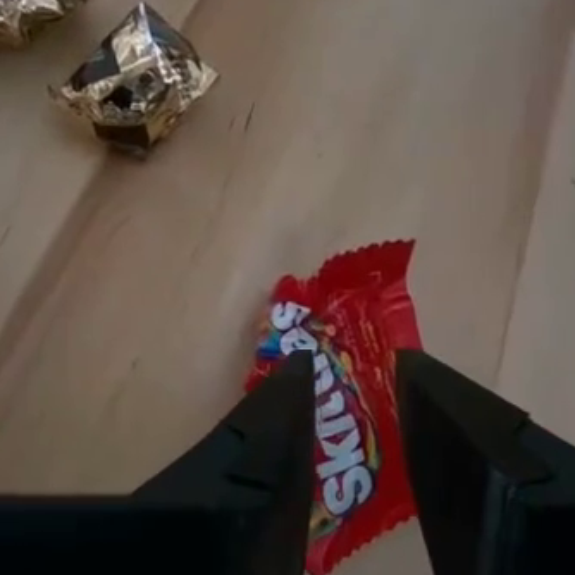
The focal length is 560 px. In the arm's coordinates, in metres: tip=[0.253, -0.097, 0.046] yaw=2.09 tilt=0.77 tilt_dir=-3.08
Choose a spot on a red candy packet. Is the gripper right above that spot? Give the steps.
Red candy packet: pixel (334, 438)
Going straight down, the gripper lands at: (263, 400)
Gap right in the picture: about 0.012 m
Gap up in the picture: about -0.010 m
Picture right, in the arm's axes = (cos(yaw), sin(yaw)) = (cos(2.09), sin(2.09)) = (-0.496, 0.868)
Picture up, in the arm's axes = (-sin(yaw), cos(yaw)) = (-0.868, -0.496)
Move = gap right * picture right + gap up * picture up = 0.012 * (-0.496, 0.868) + (-0.010) * (-0.868, -0.496) = (0.003, 0.015) m
Goal = tip + move = (0.253, -0.097) + (0.003, 0.015) = (0.256, -0.082) m
Length of the move = sqrt(0.003^2 + 0.015^2) = 0.015 m
Lined up (within 0.02 m)? 0.015 < 0.02, so yes
